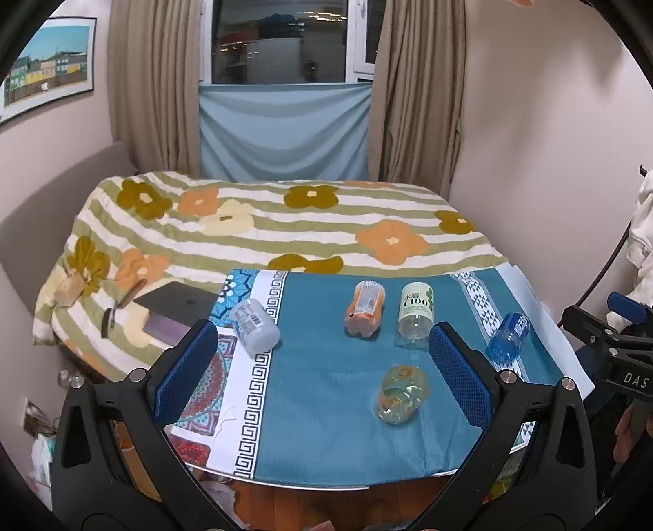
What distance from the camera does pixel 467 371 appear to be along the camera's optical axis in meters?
0.071

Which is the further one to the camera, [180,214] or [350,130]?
[350,130]

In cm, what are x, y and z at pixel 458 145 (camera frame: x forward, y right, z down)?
(128.5, 82.0, -64.1)

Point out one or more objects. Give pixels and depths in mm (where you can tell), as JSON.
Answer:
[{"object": "orange cup", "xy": [364, 309], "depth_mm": 380}, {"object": "dark laptop", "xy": [176, 304], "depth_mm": 574}, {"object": "wall", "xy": [551, 143]}, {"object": "clear yellow-orange cup", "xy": [401, 394]}, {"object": "flowered blanket", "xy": [286, 229], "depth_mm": 987}, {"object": "table", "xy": [327, 484]}]

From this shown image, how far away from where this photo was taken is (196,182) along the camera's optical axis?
1.296 metres

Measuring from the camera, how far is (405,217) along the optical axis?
1.090m

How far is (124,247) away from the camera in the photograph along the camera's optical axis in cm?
77.4

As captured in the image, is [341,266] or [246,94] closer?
[341,266]

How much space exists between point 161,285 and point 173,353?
2.433 ft

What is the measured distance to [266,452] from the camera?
9.50 inches

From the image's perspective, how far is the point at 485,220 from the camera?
1.129m

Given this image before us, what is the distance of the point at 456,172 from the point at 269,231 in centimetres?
118.0

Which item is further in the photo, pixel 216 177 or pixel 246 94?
pixel 216 177

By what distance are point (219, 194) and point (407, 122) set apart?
1.130 m

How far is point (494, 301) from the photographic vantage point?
0.464 m

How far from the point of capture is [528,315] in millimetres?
402

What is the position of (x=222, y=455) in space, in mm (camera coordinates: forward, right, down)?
(226, -133, 267)

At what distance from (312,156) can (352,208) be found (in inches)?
24.86
